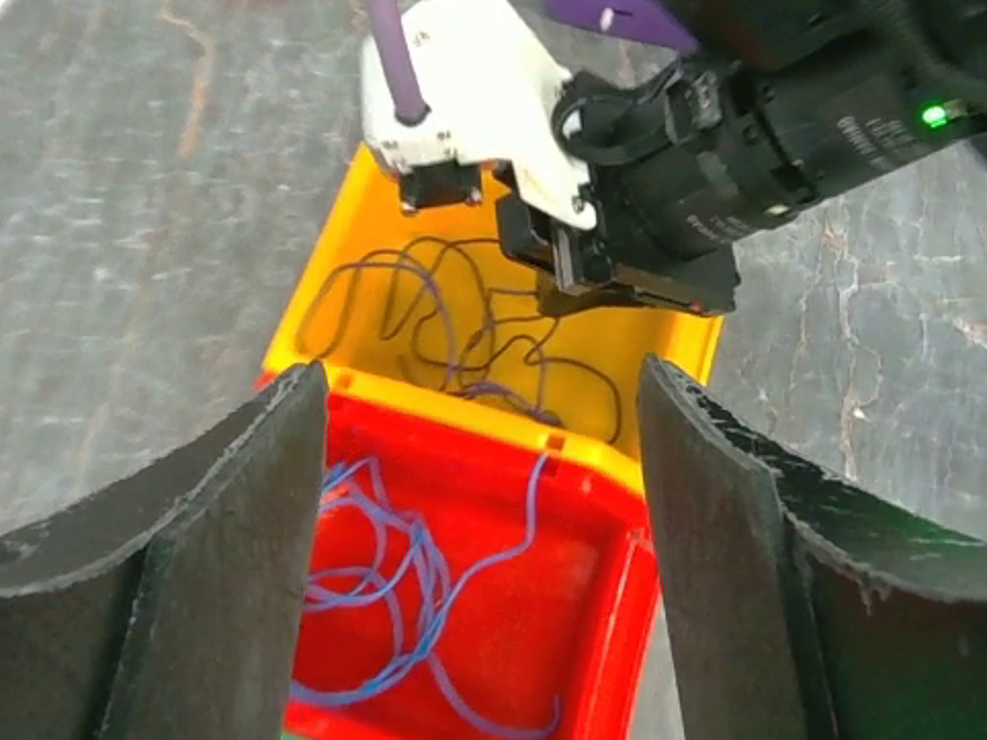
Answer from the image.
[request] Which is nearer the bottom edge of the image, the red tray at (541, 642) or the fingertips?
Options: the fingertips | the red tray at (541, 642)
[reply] the red tray at (541, 642)
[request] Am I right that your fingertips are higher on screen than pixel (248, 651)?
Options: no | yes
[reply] yes
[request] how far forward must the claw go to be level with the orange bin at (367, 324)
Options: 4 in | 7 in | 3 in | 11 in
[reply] 7 in
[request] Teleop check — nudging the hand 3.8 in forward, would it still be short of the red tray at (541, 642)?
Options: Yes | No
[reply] No
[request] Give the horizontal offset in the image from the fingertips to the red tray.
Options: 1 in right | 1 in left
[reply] 1 in right
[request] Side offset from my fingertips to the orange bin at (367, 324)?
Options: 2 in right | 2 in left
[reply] 2 in left
